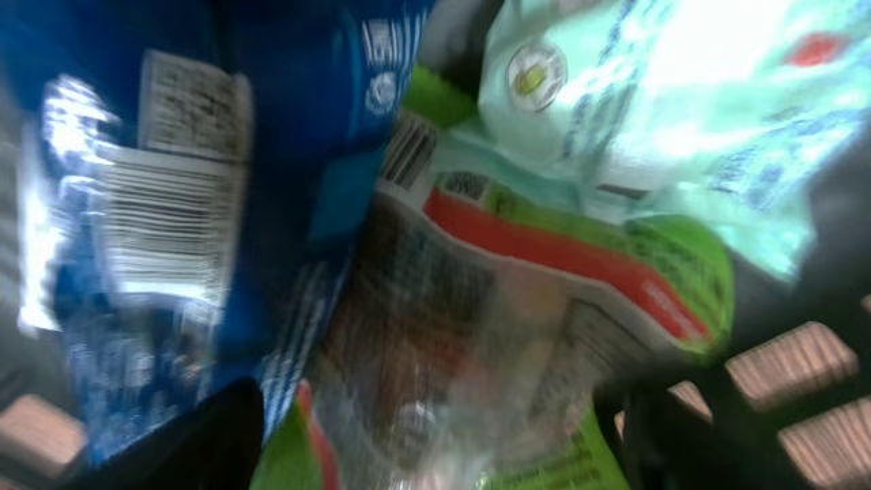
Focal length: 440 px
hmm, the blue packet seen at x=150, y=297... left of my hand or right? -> Left
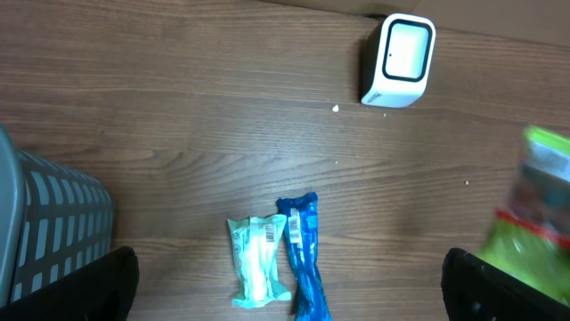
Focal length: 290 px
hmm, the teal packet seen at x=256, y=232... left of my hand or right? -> Left
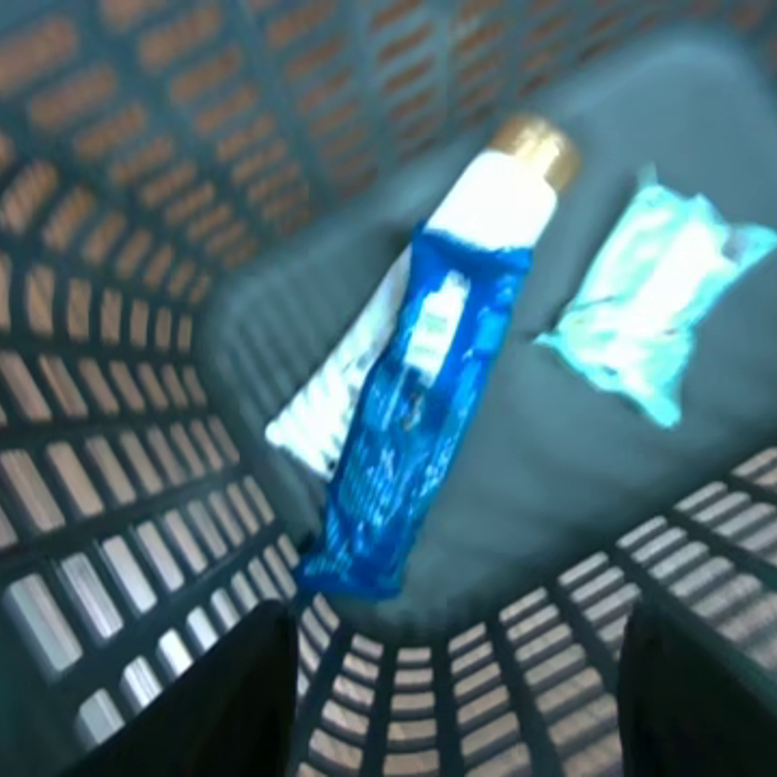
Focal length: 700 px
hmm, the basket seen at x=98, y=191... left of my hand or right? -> Left
